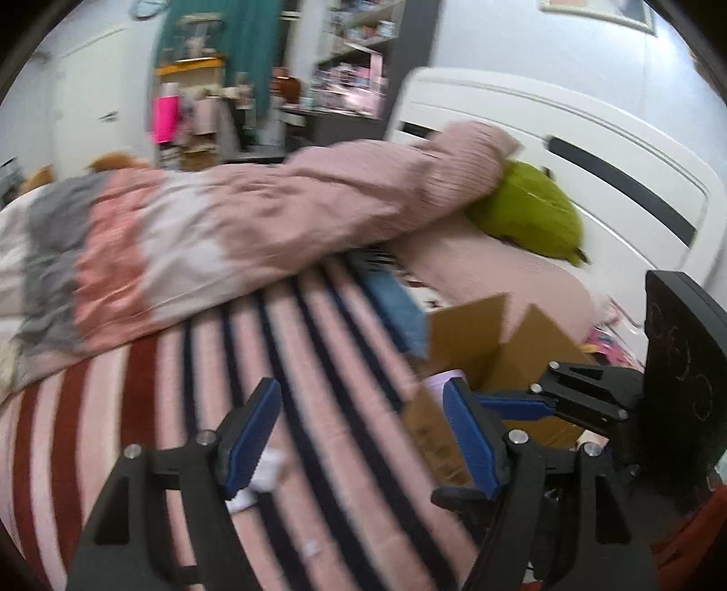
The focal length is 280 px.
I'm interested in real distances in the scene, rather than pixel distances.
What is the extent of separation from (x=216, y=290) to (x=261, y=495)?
0.32 metres

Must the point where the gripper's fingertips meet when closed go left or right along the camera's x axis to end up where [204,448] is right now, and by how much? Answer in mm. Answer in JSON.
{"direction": "left", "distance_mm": 49}

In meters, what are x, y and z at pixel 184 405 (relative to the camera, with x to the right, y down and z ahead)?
(-0.238, 0.131, 0.301)

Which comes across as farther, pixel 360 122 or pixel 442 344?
pixel 360 122

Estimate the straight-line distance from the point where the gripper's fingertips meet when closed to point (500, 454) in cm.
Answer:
7.5

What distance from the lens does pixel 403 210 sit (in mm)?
544

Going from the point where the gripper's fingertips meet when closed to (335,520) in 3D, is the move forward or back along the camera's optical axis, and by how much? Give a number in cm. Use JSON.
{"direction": "forward", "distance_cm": 10.6}

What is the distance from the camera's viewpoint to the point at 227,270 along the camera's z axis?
418 mm

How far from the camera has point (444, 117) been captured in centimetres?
93.0

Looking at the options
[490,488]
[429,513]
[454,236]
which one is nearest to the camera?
[490,488]

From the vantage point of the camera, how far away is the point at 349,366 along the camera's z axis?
15.94 inches

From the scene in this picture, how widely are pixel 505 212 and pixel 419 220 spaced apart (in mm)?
231

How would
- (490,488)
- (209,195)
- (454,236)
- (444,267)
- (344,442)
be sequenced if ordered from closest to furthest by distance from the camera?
(490,488), (344,442), (209,195), (444,267), (454,236)

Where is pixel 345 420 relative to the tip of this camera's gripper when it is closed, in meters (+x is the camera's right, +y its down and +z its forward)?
(-0.022, 0.110, 0.206)

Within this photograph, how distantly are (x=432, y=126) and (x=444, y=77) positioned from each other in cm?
26.1

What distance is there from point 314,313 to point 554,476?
1.461 feet

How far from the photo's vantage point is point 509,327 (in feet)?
1.42

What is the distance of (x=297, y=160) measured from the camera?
2.027ft

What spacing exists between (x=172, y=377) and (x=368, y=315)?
344 millimetres

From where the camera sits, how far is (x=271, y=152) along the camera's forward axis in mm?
1572

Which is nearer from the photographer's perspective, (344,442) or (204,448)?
(204,448)

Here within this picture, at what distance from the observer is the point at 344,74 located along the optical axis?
1.51 metres

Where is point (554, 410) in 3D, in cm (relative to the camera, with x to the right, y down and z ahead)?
(12.1, 6.5, 13.7)

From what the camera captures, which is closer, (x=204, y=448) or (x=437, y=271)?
(x=204, y=448)

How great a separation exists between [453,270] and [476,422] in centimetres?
49.2

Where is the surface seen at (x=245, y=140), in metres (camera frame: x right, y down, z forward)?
(-0.821, -1.163, 1.567)

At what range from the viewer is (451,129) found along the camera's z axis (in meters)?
0.52
